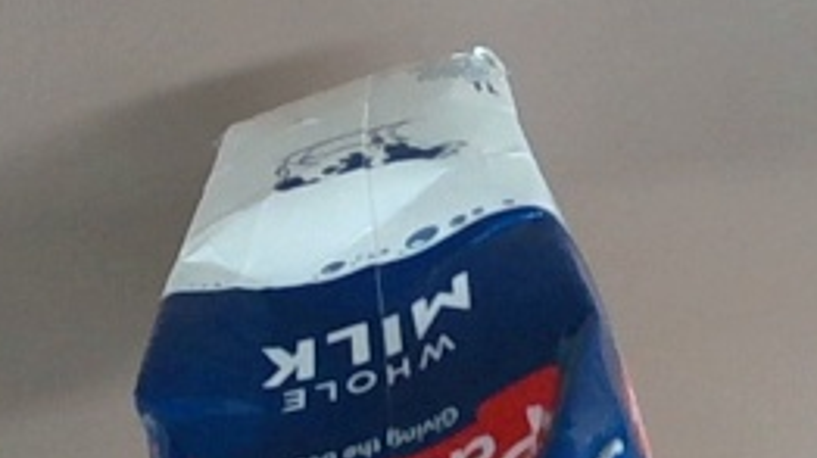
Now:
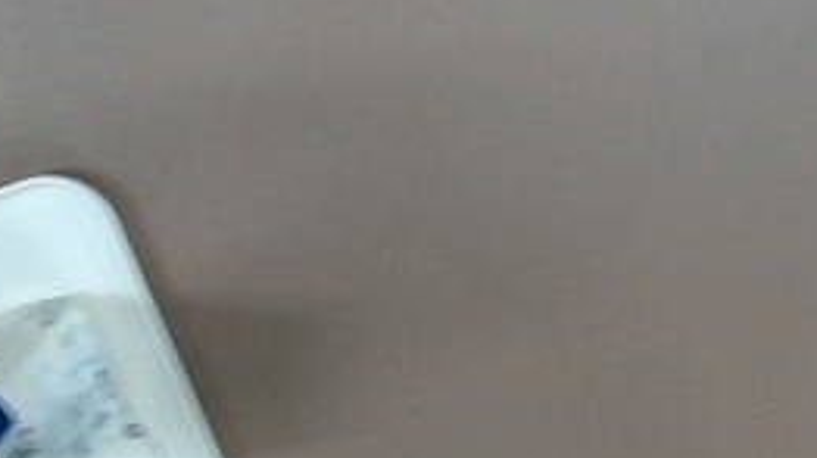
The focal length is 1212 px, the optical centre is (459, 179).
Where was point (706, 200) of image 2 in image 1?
hidden
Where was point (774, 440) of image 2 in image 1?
hidden
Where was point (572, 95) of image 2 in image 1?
out of view
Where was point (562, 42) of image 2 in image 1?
out of view
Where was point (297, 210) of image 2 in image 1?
out of view
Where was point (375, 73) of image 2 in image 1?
out of view
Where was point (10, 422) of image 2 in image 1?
out of view
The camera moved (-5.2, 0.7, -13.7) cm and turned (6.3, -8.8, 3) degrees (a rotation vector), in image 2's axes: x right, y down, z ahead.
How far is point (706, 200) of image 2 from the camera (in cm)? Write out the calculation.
In image 1: hidden, so can't triangulate
Estimated depth ≈ 60.1 cm
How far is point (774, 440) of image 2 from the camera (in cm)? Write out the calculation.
In image 1: hidden, so can't triangulate
Estimated depth ≈ 63.1 cm
